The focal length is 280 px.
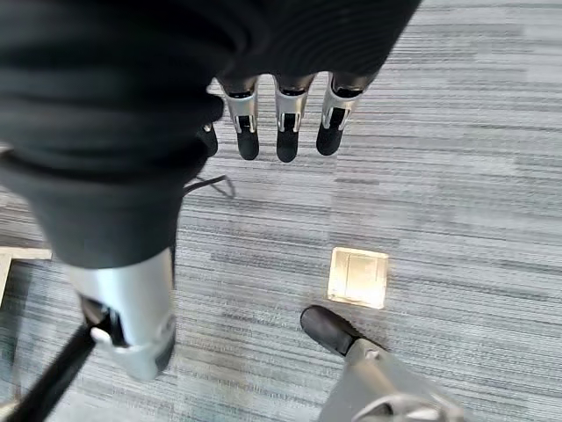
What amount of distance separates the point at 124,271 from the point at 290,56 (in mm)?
66

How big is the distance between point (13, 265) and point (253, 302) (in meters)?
0.653

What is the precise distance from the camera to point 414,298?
555 millimetres

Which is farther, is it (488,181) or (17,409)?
(488,181)

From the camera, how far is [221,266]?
0.632 meters

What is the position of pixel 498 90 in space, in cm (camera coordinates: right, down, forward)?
(49.5, -28.8, 58.6)

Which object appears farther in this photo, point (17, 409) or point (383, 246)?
point (383, 246)

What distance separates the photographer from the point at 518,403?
492mm

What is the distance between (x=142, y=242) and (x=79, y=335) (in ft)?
0.148

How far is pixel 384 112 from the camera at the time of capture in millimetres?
622

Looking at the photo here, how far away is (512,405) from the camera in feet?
1.619

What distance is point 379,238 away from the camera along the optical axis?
1.919 feet

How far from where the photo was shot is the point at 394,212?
23.17 inches

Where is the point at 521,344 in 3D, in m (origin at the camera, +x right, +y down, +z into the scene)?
(0.470, 0.221, 0.506)

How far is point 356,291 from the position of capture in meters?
0.580

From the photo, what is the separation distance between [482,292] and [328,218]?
0.324 m

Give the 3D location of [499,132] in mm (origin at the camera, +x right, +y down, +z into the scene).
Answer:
(484, -193, 574)

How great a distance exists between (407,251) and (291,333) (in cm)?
29.8

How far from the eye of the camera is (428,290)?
552 millimetres

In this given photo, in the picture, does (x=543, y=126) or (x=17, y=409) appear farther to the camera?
(x=543, y=126)

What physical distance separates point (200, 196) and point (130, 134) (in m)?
0.634
